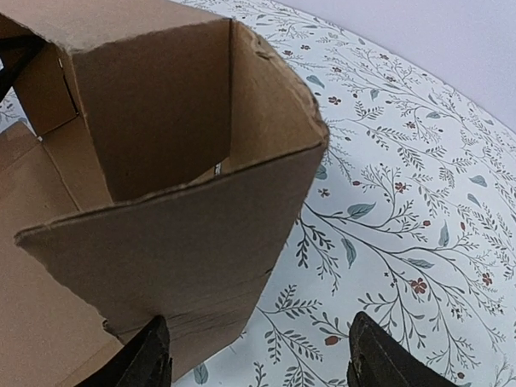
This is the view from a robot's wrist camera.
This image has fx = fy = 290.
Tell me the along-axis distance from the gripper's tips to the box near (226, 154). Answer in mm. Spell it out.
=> fifty-five millimetres
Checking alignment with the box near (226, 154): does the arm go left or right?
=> left
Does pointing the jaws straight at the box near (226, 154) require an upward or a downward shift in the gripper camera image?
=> up
